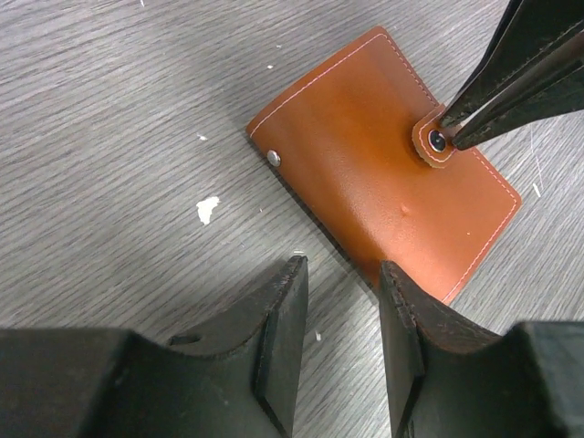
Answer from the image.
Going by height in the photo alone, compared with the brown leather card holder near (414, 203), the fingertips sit lower.
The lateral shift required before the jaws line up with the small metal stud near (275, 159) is 25 mm to the left.
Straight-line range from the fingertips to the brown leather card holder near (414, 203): 40 mm.
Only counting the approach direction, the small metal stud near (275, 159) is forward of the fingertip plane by 30 mm.
